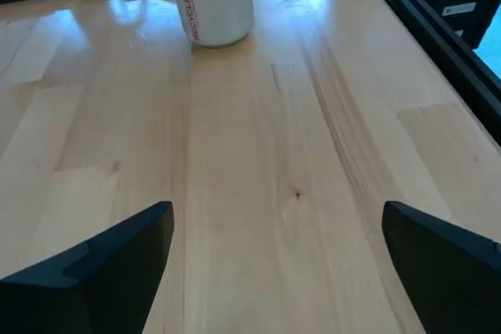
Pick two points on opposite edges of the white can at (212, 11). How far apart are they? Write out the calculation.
Actual span ~ 6.3 cm
Edges: (179, 11), (252, 11)
Span in pixels = 252 - 179 = 73 px
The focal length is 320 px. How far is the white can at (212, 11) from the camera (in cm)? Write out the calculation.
Depth = focal length * actual span / span in pixels = 320 * 6.3 / 73 = 27.6 cm
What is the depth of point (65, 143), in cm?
23.3
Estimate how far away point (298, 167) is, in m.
0.19
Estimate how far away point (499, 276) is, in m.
0.06
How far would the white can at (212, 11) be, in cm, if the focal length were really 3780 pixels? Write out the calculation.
Depth = focal length * actual span / span in pixels = 3780 * 6.3 / 73 = 326.2 cm
